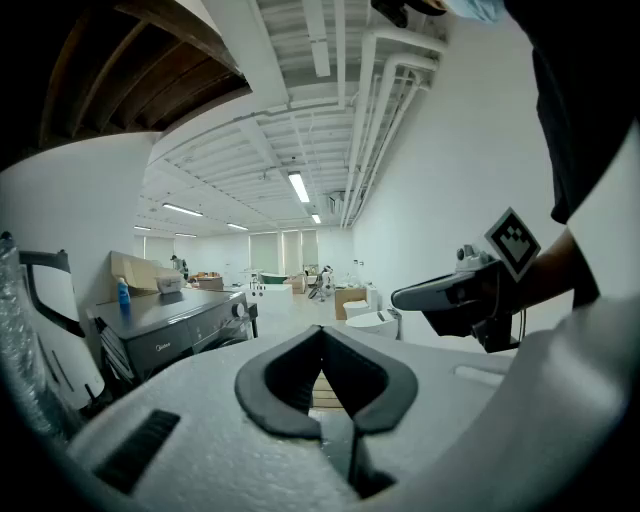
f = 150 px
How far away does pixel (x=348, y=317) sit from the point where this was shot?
Looks like 2632mm.
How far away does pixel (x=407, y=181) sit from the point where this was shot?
Looks like 1439mm.
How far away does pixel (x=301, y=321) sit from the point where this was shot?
Looks like 2984mm.
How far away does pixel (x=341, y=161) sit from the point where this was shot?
Looks like 2377mm.
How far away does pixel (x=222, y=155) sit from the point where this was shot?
Looks like 1875mm.
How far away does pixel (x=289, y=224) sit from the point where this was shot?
Looks like 5094mm.
